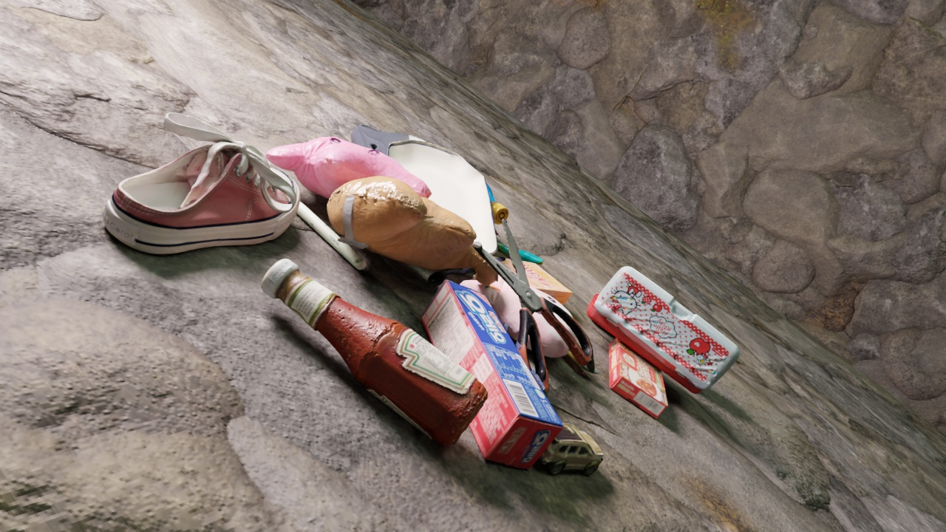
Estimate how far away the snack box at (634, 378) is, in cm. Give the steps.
Opposite edges: (608, 360), (668, 404)
True size parallel to the image plane ≈ 10.2 cm
Size in pixels = √((668 − 608)² + (404 − 360)²) = 74 px
Focal length ≈ 680 px
Depth = focal length × true size ÷ size in pixels = 680 × 10.2 ÷ 74 = 93.7 cm
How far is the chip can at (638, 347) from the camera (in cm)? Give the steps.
Opposite edges: (589, 304), (730, 366)
True size parallel to the image plane ≈ 24.6 cm
Size in pixels = √((730 − 589)² + (366 − 304)²) = 154 px
Depth = focal length × true size ÷ size in pixels = 680 × 24.6 ÷ 154 = 108.6 cm
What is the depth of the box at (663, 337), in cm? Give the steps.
Opposite edges: (603, 287), (724, 374)
True size parallel to the image plane ≈ 21.4 cm
Size in pixels = √((724 − 603)² + (374 − 287)²) = 149 px
Depth = focal length × true size ÷ size in pixels = 680 × 21.4 ÷ 149 = 97.7 cm
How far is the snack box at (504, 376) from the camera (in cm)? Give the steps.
Opposite edges: (439, 286), (535, 461)
True size parallel to the image plane ≈ 19.1 cm
Size in pixels = √((535 − 439)² + (461 − 286)²) = 200 px
Depth = focal length × true size ÷ size in pixels = 680 × 19.1 ÷ 200 = 64.9 cm
